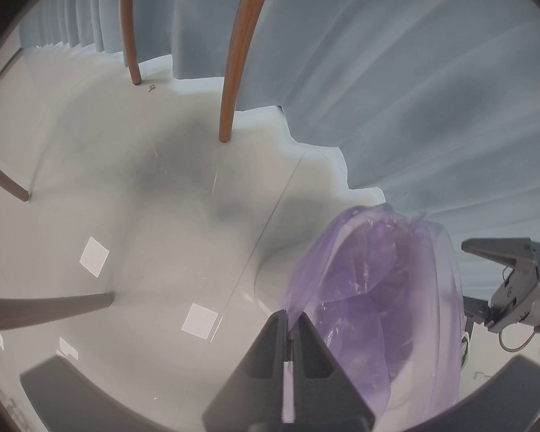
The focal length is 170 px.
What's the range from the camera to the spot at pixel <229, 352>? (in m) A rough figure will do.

0.27 meters.

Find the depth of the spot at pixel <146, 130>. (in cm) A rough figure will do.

32 centimeters.

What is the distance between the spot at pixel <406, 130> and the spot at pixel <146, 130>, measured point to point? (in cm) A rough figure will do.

59 centimeters.

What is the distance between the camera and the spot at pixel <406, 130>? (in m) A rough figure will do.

0.27 meters.

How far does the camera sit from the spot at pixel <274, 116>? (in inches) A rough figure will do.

18 inches.

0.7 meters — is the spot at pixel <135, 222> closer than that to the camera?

Yes.

